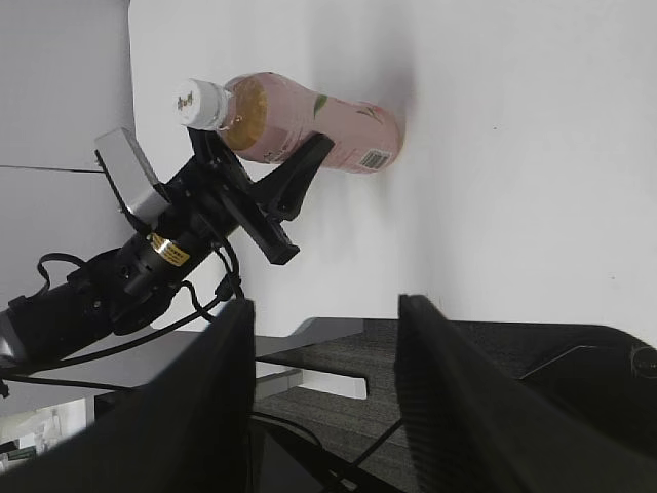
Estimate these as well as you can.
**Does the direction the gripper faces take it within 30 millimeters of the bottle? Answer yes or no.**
Yes

